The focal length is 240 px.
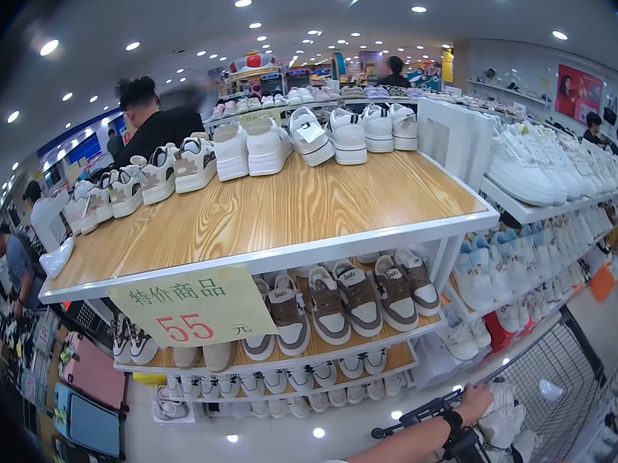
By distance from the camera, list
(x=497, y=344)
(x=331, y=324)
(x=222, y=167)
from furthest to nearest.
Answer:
(x=497, y=344) > (x=331, y=324) > (x=222, y=167)

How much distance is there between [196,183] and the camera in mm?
498

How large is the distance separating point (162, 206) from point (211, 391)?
767 millimetres

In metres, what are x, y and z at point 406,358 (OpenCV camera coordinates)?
(0.398, 0.534, 0.833)

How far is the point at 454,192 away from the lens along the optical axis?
0.393m

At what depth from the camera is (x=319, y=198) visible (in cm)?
41.6

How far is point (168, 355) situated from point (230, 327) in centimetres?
39.7

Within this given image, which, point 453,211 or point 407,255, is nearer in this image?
point 453,211

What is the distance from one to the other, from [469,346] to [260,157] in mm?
968

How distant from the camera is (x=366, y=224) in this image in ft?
1.134

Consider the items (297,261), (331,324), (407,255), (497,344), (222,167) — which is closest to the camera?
(297,261)

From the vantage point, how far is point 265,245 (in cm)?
33.0

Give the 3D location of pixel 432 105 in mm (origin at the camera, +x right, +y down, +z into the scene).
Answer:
(286, -311, 456)

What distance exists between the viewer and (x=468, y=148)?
15.85 inches

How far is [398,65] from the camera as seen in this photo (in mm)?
1904

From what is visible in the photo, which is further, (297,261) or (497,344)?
(497,344)

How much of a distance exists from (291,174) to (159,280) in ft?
1.124

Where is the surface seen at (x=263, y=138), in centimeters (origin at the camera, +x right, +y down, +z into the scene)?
(-9.8, -19.4, 46.6)

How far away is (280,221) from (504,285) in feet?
2.316

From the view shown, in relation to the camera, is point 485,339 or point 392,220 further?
point 485,339

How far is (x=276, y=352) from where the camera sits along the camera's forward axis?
0.569 meters

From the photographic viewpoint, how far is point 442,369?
75.2 centimetres

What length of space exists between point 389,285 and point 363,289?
0.073 m
